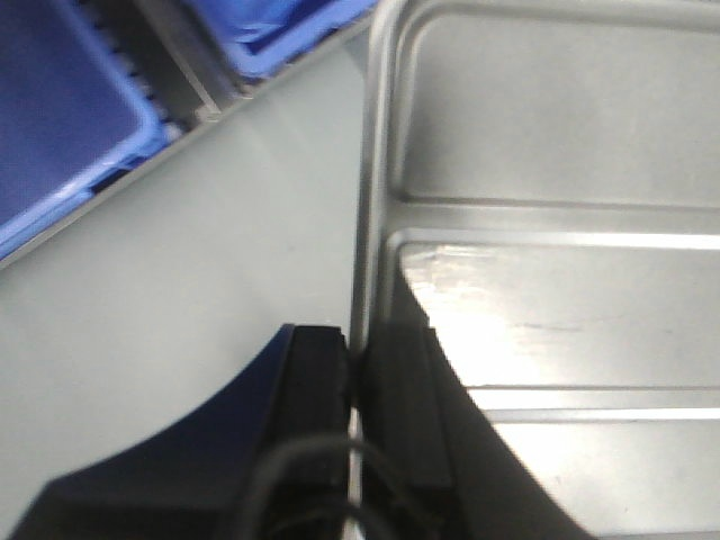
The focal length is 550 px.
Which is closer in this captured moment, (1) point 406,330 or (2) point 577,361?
(1) point 406,330

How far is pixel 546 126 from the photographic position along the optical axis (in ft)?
0.422

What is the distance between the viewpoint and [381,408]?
8.2 cm

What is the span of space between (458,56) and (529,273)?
5.8 centimetres

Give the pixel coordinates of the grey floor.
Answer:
[226, 249]

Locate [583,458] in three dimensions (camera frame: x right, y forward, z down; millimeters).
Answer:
(69, 165, 62)

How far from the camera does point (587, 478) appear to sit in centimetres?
16.7

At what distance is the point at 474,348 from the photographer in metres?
0.149

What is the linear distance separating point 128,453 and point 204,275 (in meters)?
0.888

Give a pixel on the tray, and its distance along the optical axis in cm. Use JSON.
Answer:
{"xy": [563, 316], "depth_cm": 14.8}

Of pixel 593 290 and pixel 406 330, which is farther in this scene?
pixel 593 290

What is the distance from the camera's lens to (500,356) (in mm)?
150

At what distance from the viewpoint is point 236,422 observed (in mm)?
74

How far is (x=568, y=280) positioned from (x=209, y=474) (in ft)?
0.368

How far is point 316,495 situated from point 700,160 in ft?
0.403

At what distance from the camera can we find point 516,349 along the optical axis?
149 millimetres

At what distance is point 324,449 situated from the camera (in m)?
0.072

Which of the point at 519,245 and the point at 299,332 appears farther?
the point at 519,245

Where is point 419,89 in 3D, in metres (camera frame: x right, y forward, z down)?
(0.015, 0.119, -0.034)
